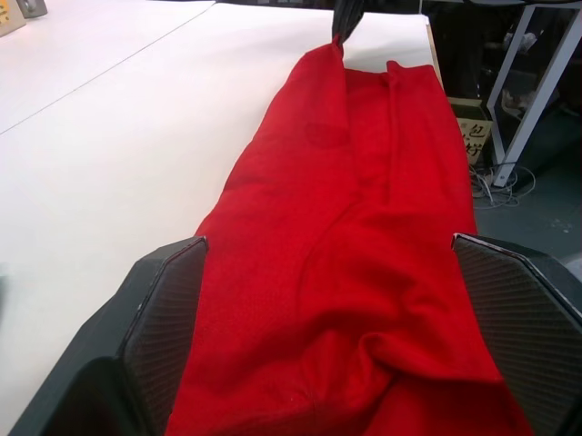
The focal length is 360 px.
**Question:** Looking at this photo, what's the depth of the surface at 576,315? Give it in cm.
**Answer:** roughly 5.9cm

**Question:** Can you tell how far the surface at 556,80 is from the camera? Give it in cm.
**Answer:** roughly 98.4cm

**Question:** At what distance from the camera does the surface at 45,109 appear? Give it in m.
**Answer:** roughly 0.374m

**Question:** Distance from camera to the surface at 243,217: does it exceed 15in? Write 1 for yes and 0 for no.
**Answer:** 0

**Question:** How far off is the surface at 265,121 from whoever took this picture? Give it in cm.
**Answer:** roughly 30.5cm

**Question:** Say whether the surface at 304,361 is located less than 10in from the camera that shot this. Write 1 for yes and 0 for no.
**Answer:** 1

